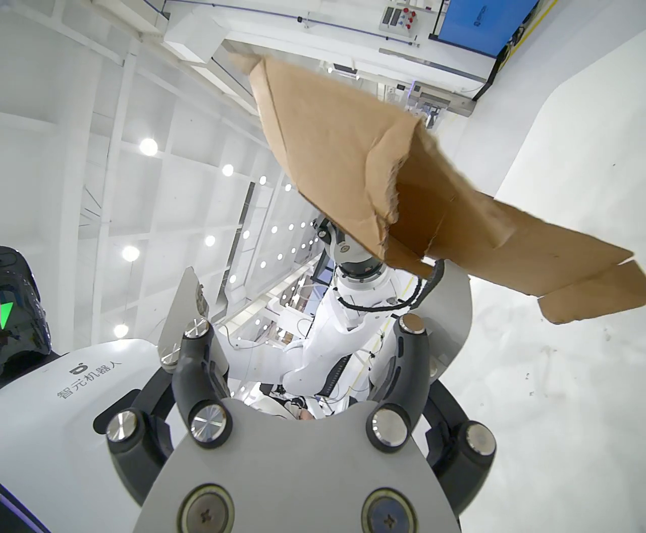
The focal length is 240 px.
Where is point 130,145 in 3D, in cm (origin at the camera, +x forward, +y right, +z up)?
(263.7, -203.2, 127.0)

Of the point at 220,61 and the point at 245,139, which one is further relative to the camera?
the point at 245,139

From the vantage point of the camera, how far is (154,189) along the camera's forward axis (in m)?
3.02

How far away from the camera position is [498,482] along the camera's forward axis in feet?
0.71

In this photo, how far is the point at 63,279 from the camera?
92.80 inches

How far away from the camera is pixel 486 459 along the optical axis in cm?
6.2

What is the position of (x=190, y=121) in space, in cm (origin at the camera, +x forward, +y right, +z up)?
(317.4, -163.0, 183.0)

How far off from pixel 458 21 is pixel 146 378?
3803 millimetres

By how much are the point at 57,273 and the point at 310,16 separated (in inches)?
149.44

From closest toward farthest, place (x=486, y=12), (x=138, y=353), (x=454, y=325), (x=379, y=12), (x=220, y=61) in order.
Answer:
(x=454, y=325) < (x=138, y=353) < (x=486, y=12) < (x=379, y=12) < (x=220, y=61)

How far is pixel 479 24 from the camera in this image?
7.509 ft

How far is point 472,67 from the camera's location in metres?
2.70

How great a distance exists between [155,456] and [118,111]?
345.8 cm

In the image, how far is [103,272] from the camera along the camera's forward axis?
278.2cm

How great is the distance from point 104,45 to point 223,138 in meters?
1.74

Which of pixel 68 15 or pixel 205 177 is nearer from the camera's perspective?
pixel 68 15

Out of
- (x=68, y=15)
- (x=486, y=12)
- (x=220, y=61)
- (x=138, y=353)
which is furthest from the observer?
(x=220, y=61)

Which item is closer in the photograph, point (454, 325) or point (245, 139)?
point (454, 325)

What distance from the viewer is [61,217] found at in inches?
86.68

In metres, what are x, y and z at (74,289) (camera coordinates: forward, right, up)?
(2.535, -2.582, -0.344)

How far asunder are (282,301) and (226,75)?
4.31 m

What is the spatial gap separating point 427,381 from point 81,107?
10.797ft

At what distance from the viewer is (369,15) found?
247.7 centimetres
